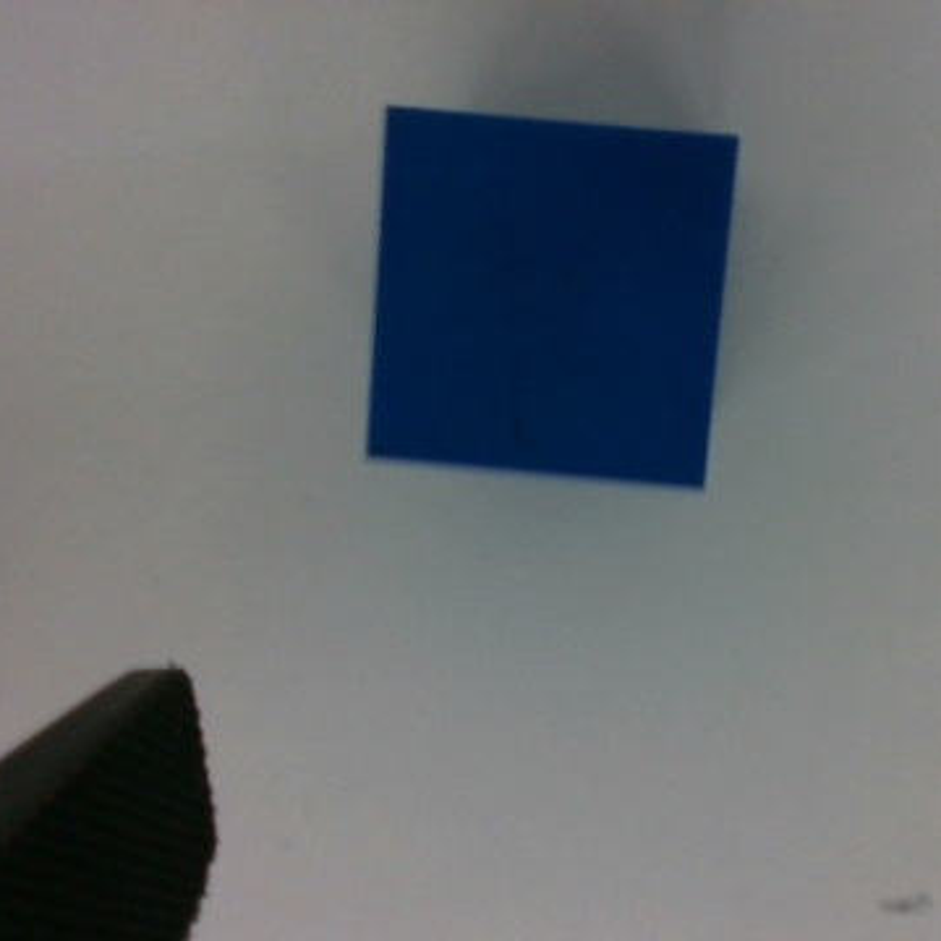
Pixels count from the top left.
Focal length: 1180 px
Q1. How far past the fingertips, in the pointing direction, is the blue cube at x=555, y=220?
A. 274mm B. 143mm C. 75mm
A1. C

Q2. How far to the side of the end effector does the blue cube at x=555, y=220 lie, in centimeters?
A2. 1.2cm to the left

